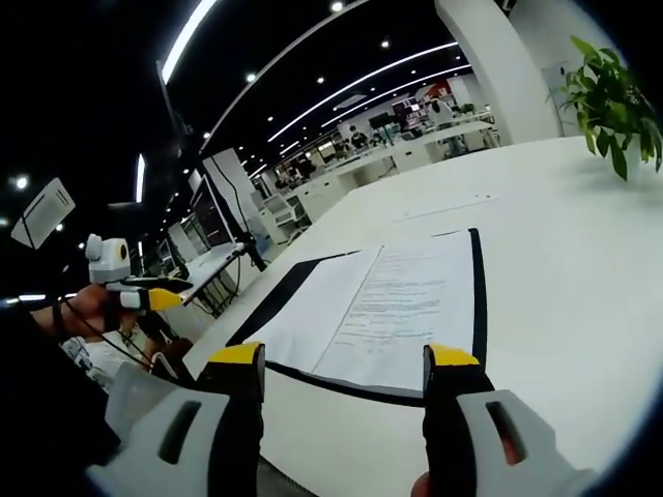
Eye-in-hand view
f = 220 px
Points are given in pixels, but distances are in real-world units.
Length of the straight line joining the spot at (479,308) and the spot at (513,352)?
About 7.6 centimetres, straight-line.
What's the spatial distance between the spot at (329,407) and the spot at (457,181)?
Somewhere around 68.5 centimetres.
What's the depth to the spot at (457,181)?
60.0 centimetres.
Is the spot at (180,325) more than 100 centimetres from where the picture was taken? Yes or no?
yes
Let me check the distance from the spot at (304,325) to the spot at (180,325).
About 174.9 centimetres.
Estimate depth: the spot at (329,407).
Around 20.2 centimetres.
